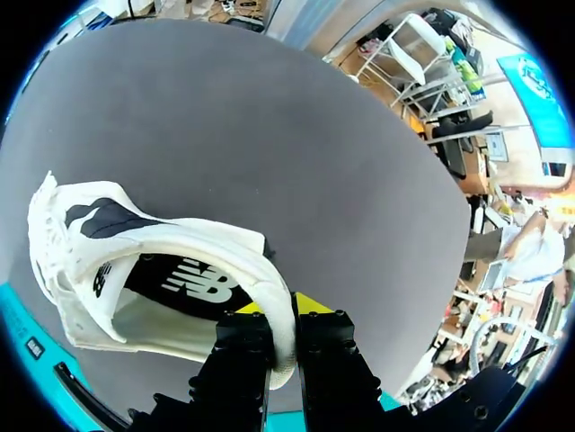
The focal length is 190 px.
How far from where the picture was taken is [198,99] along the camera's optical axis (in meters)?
0.174

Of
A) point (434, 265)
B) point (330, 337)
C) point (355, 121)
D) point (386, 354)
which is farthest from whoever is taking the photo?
point (434, 265)

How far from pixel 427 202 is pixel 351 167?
0.220m

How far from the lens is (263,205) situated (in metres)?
0.209

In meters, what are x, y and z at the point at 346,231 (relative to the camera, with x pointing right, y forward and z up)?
(0.081, 0.247, -0.016)

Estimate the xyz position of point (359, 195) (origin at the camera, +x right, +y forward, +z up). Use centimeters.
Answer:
(10.3, 25.2, 3.4)

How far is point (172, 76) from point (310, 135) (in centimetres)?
20.2

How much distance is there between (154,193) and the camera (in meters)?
0.168

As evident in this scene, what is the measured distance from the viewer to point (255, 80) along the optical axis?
0.194m

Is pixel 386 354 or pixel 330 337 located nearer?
pixel 330 337

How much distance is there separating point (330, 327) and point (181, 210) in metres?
0.178

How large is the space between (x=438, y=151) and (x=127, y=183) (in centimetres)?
163.4

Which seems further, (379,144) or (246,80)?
(379,144)

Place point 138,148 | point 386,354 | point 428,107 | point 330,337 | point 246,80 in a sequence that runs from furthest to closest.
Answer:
1. point 428,107
2. point 386,354
3. point 246,80
4. point 138,148
5. point 330,337

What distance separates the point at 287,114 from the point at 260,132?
43mm

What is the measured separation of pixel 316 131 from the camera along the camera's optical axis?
225 millimetres

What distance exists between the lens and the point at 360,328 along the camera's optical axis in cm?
27.4

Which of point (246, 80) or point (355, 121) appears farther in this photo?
point (355, 121)

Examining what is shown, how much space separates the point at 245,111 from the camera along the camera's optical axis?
19.4 cm

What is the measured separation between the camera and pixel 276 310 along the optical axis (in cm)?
8.2

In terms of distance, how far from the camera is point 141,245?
6.7 cm

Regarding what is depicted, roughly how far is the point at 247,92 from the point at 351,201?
197mm

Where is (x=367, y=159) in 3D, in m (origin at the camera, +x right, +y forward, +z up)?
(0.122, 0.255, 0.090)
